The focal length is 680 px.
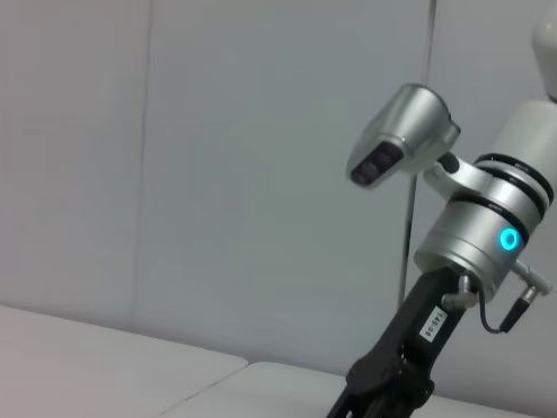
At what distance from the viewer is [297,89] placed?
32.34 inches

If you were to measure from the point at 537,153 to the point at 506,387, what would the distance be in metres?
0.35

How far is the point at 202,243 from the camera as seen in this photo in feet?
2.90

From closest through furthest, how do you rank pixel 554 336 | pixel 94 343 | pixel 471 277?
1. pixel 471 277
2. pixel 554 336
3. pixel 94 343

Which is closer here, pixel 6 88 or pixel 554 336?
pixel 554 336

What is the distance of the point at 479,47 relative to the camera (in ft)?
2.40

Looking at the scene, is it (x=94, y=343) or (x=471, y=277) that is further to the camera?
(x=94, y=343)

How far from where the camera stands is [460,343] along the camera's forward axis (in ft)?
2.46

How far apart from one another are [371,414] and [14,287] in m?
0.75

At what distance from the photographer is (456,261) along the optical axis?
444 millimetres

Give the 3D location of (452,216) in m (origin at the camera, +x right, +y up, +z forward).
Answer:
(0.119, -0.006, 0.473)

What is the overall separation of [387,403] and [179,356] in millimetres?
468

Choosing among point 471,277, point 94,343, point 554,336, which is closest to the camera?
point 471,277

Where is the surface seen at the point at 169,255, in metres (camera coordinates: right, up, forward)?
(-0.144, -0.061, 0.905)

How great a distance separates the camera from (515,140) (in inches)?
19.38

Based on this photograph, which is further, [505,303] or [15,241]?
[15,241]

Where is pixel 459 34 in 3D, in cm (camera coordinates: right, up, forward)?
(19.1, 18.5, 74.1)

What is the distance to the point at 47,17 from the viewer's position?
0.97m

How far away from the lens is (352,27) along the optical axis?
2.594ft

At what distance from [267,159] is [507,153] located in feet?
1.29

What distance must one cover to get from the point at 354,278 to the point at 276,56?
281 millimetres

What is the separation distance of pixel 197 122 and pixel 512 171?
0.49 m

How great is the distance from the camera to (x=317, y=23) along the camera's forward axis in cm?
80.9
